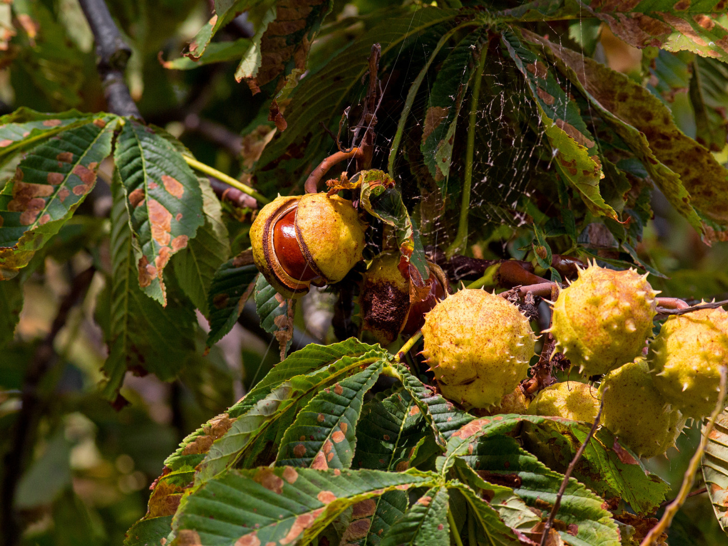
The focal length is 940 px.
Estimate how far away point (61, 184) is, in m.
0.502
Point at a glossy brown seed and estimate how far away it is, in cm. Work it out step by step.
Location: (290, 249)
Endpoints: (280, 218), (300, 280)
Apparent size = √((300 - 280)² + (280 - 218)²) = 65 px
Real size ≈ 3.0 cm
Depth = focal length × real size / apparent size = 940 × 3.0 / 65 = 43.4 cm
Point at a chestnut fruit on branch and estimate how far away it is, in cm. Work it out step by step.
Location: (306, 241)
Endpoints: (253, 258), (364, 223)
Apparent size = √((364 - 253)² + (258 - 223)²) = 116 px
Real size ≈ 5.3 cm
Depth = focal length × real size / apparent size = 940 × 5.3 / 116 = 42.9 cm
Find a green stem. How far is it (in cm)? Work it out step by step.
Location: (468, 161)
Endpoints: (456, 252), (482, 46)
Apparent size = √((482 - 456)² + (252 - 46)²) = 208 px
Real size ≈ 10.9 cm
Depth = focal length × real size / apparent size = 940 × 10.9 / 208 = 49.3 cm
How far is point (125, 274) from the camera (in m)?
0.576
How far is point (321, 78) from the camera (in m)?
0.519
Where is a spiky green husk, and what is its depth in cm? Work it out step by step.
Location: (478, 347)
Endpoints: (463, 290), (492, 404)
Apparent size = √((492 - 463)² + (404 - 290)²) = 118 px
Real size ≈ 5.0 cm
Depth = focal length × real size / apparent size = 940 × 5.0 / 118 = 39.8 cm
